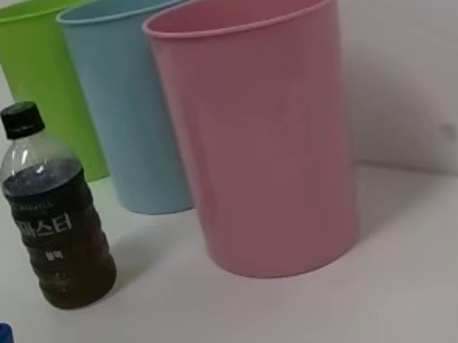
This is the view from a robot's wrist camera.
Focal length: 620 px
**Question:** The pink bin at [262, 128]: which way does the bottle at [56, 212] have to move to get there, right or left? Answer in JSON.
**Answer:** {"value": "right"}

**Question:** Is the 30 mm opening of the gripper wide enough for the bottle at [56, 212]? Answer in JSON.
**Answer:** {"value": false}

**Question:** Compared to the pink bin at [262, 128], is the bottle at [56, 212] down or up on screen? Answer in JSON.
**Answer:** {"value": "down"}

